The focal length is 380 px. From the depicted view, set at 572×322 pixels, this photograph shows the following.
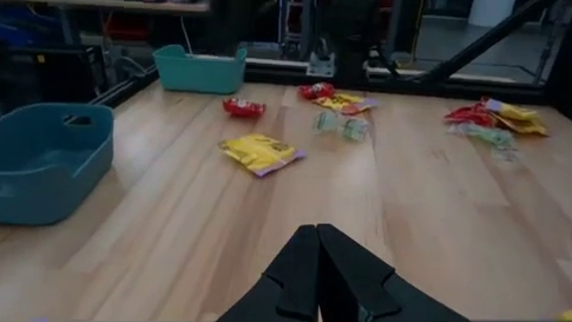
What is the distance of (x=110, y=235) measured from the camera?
1.052 ft

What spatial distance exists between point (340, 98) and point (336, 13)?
144mm

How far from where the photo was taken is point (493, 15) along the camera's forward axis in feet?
14.218

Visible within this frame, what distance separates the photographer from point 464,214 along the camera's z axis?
1.237 ft

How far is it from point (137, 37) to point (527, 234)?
3.376 metres

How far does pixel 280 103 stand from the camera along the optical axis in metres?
0.636

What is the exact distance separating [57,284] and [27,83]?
2.524 metres

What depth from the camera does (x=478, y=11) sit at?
14.297 ft

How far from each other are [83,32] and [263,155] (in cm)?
350.8

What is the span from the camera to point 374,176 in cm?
43.6

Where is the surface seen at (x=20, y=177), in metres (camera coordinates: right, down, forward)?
(-0.210, 0.013, 0.295)

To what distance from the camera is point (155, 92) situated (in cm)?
65.4

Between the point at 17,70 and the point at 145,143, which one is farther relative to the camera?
the point at 17,70

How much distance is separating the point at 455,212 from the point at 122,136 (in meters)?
0.408

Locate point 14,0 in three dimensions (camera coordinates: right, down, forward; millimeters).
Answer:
(-1774, -1048, 2479)

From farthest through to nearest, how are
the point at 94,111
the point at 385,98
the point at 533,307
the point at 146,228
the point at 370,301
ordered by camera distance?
1. the point at 385,98
2. the point at 94,111
3. the point at 146,228
4. the point at 533,307
5. the point at 370,301

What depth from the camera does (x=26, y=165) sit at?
0.399 m

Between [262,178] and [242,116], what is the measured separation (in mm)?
183

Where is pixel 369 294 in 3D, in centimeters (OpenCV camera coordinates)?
(1.5, 2.3, 6.6)

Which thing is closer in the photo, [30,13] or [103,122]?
[103,122]

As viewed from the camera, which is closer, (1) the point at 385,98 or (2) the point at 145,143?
(2) the point at 145,143

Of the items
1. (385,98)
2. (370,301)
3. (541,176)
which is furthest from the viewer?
(385,98)

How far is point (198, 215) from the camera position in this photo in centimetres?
35.2
